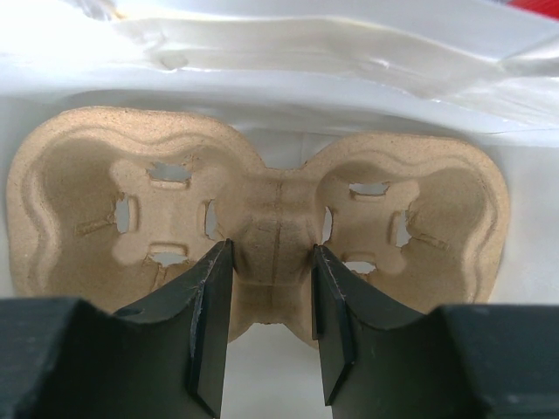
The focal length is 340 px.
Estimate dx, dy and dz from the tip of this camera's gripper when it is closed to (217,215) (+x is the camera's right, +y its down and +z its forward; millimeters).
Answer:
(-27, -15, 14)

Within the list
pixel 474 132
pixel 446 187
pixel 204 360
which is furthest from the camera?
pixel 446 187

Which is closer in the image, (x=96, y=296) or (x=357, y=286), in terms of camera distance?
(x=357, y=286)

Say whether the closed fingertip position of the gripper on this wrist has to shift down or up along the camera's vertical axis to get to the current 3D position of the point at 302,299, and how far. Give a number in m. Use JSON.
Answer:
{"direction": "down", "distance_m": 0.020}

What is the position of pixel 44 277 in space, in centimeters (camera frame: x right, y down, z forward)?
(-9.7, 2.8, 13.9)

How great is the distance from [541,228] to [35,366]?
6.20 inches

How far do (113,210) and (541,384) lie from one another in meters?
0.166

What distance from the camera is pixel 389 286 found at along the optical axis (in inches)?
6.79

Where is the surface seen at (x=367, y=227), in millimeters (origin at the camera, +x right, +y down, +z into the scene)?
(42, 9, 167)

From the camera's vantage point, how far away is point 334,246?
0.170m

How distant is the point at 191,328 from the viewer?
0.071 metres

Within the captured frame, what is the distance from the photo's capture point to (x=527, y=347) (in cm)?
3.1

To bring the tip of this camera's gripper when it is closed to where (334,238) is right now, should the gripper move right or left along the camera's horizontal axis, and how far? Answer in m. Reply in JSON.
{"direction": "right", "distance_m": 0.029}

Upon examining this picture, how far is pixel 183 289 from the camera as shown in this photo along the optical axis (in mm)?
90

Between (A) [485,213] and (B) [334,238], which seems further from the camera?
(B) [334,238]

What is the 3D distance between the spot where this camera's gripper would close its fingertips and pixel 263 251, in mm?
10

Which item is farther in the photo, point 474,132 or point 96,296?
point 96,296

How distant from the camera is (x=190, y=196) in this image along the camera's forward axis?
0.162 metres

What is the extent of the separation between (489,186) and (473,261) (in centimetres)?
3.5

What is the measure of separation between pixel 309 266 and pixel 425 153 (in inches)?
2.59

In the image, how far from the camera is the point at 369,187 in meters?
0.163

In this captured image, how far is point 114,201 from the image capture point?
0.160 meters

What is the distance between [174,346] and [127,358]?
0.041 ft

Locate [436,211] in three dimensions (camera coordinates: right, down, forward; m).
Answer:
(0.073, 0.001, 0.160)

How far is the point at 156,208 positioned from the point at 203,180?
1.06 inches

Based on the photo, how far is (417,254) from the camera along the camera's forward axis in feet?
0.557

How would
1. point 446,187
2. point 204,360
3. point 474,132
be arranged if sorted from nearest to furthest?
point 204,360 → point 474,132 → point 446,187
